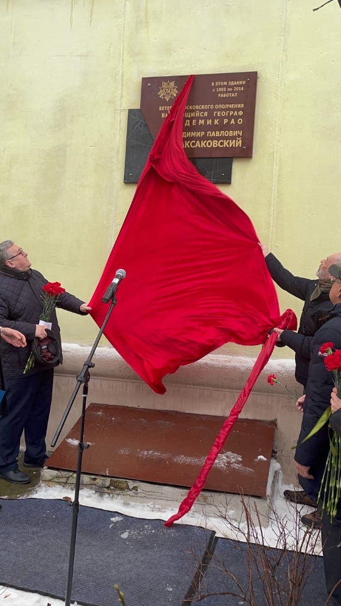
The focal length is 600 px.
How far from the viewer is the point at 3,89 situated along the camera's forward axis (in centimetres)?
612

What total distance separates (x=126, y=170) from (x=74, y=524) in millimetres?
3656

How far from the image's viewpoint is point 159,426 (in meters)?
4.96

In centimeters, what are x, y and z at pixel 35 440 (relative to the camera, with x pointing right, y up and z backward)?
(-118, -120, -525)

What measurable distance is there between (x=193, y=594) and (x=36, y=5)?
18.1 ft

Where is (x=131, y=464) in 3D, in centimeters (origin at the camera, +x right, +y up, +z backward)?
(-29, -123, -457)

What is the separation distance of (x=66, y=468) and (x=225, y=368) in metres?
1.58

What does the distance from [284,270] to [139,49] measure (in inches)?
103

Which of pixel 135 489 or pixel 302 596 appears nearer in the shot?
pixel 302 596

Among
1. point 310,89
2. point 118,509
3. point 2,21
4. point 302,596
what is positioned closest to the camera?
point 302,596

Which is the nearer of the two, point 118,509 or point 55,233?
point 118,509

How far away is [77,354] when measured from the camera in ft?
18.8

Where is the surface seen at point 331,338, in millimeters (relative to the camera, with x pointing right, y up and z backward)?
(798, -178, -2997)

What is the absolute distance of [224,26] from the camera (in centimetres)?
543

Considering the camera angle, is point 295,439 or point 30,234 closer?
point 295,439

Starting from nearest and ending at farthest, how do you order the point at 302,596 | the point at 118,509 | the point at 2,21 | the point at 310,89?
the point at 302,596 → the point at 118,509 → the point at 310,89 → the point at 2,21

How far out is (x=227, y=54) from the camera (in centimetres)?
542

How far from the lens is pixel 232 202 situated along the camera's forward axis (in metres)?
4.61

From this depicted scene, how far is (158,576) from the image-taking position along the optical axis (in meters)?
3.47

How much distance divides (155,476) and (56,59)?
410 centimetres

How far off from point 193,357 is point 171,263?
77 cm

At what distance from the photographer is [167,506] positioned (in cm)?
435

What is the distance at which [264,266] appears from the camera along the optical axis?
15.4 feet
